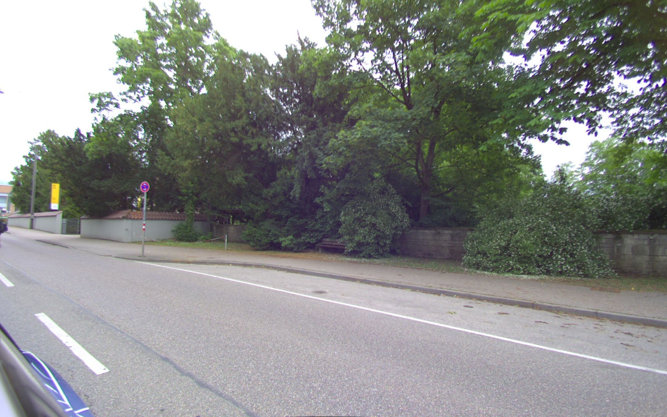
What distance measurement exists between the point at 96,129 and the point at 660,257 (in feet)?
97.6

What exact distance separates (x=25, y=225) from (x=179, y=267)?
47.1 m

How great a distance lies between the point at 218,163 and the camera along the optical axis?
55.3 feet

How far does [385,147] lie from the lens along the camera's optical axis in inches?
397

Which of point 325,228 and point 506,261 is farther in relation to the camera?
point 325,228

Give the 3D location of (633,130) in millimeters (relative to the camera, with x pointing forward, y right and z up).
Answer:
(13242, 11647, 2834)

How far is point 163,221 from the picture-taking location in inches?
928

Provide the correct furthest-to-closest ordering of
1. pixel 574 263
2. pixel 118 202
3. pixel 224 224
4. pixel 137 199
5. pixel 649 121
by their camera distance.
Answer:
1. pixel 224 224
2. pixel 118 202
3. pixel 137 199
4. pixel 649 121
5. pixel 574 263

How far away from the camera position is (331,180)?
18.8 metres

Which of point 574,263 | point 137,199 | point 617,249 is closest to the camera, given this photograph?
point 574,263

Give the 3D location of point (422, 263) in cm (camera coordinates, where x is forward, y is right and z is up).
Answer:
(1279, 348, -202)

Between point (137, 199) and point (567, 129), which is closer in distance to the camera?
point (567, 129)

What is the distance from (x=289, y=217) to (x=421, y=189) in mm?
7200

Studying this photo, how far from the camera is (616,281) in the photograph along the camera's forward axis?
9.23m

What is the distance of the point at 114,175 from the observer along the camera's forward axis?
78.2 ft

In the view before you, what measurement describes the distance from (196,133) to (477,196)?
44.9 ft

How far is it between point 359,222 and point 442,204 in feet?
12.8

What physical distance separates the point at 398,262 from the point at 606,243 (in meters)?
6.61

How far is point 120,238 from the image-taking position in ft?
71.8

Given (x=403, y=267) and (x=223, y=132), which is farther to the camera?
(x=223, y=132)

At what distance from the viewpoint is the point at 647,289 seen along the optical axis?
8029mm

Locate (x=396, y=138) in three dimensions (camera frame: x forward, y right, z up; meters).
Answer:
(10.13, 1.99, 1.96)

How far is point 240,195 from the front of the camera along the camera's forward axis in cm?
1956
